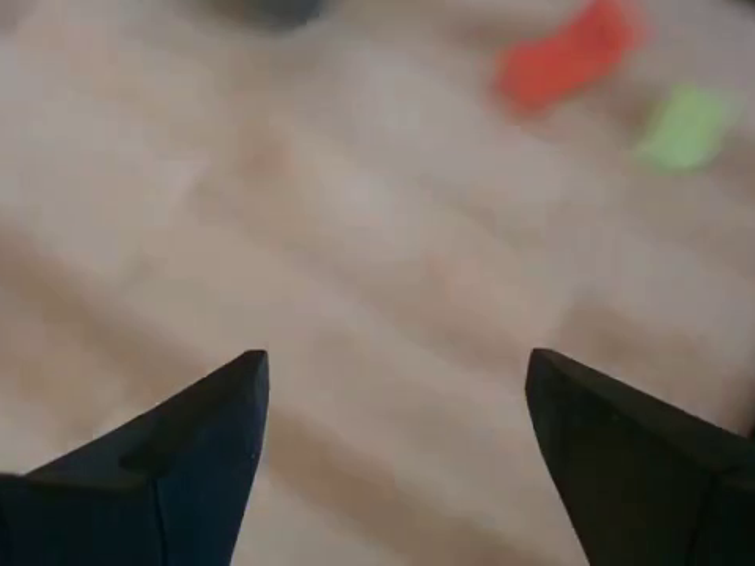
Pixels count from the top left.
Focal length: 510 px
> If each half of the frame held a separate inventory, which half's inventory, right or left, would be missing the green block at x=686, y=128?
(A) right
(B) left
B
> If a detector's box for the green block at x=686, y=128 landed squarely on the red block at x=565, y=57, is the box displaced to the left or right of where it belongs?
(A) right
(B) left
B
